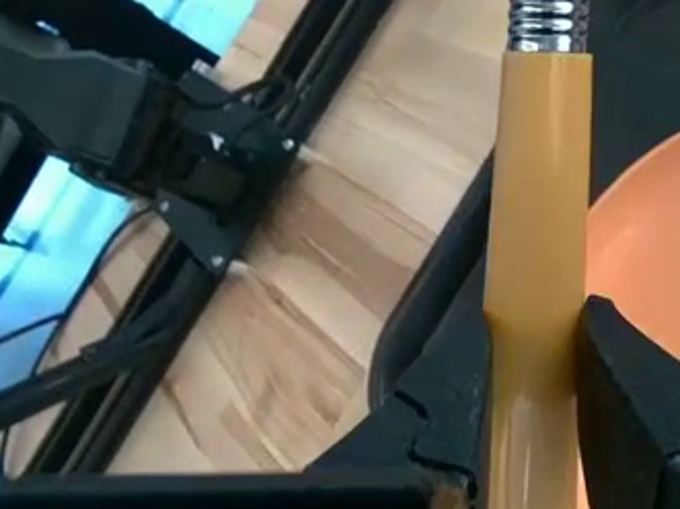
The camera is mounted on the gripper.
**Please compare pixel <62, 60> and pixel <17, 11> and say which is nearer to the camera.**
pixel <62, 60>

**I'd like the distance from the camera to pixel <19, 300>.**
2739mm

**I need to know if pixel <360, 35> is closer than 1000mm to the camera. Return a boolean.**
true

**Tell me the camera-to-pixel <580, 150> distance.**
94mm

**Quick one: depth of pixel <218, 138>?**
540mm

